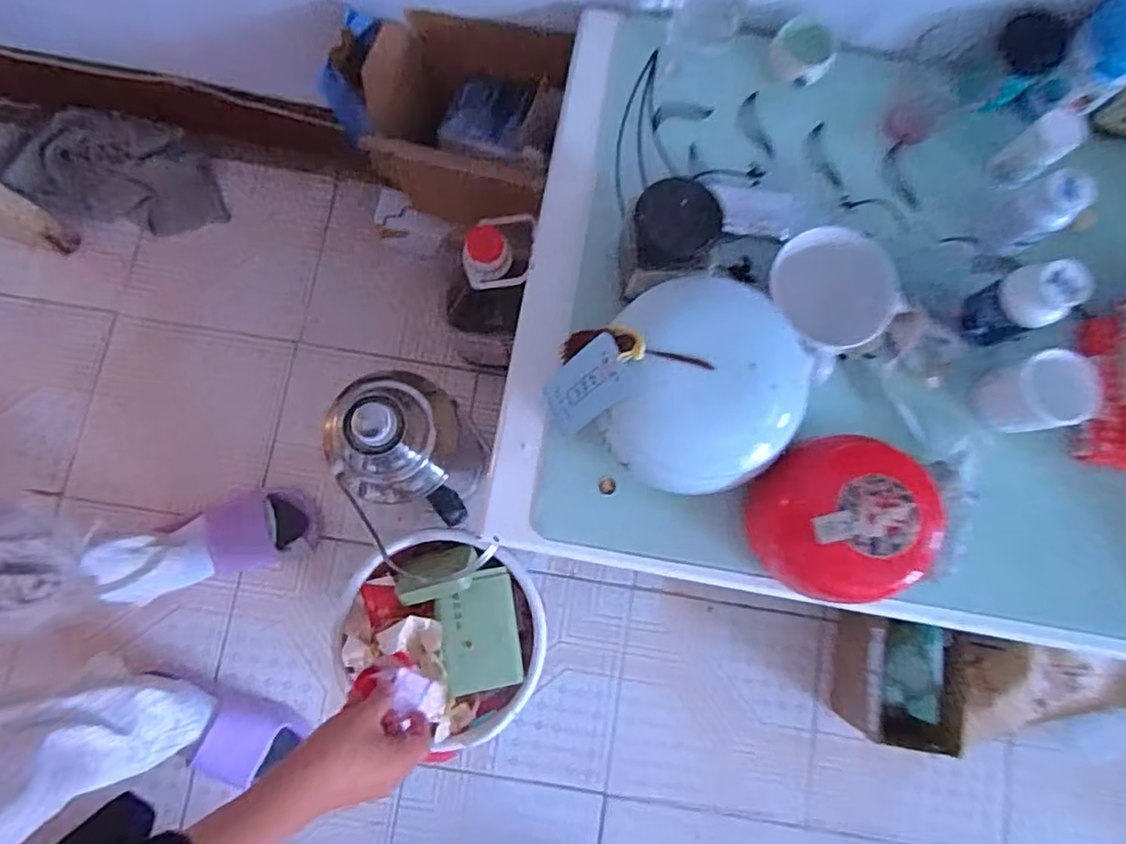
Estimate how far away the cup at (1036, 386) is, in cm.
55.1
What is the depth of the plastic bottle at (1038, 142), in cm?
58.6
